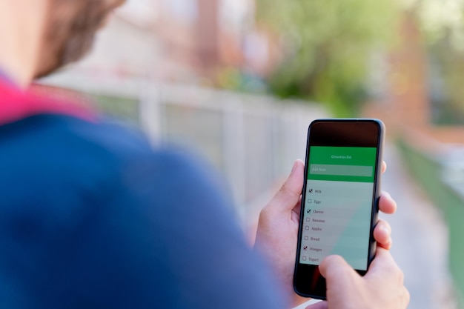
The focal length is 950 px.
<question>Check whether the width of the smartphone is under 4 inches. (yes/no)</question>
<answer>Yes.</answer>
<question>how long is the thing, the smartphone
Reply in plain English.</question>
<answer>Lengthwise, the smartphone comes in at around 5.6 inches.</answer>
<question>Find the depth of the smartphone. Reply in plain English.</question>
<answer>The camera's distance to the smartphone comes out to 29.0 inches.</answer>
